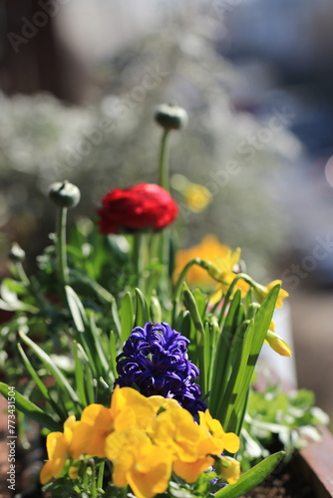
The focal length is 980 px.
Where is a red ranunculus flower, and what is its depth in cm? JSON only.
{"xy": [137, 209], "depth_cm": 96.3}
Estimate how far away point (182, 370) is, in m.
0.718
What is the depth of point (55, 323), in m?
0.974
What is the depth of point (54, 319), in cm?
97.6
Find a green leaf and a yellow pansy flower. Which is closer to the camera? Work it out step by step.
Green leaf: at (197, 336), depth ≈ 79.6 cm
Yellow pansy flower: at (58, 450), depth ≈ 65.3 cm
Depths: 65.3 < 79.6
Closer to the camera: yellow pansy flower
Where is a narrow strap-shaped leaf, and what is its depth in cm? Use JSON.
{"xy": [256, 343], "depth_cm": 77.2}
